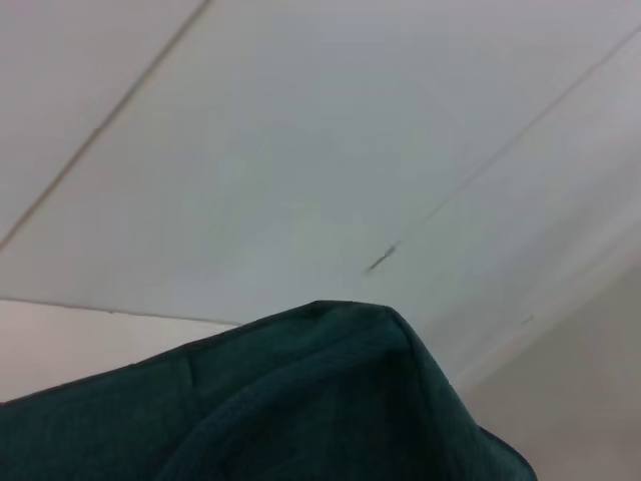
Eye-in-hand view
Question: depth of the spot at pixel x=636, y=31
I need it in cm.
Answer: Looks like 54.8 centimeters.

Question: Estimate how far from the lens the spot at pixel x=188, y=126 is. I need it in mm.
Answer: Roughly 354 millimeters.

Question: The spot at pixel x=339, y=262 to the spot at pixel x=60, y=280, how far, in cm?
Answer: I'd say 27.5 centimeters.

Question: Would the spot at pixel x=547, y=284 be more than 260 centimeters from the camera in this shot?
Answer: no

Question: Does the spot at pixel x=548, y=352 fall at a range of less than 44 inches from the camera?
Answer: no

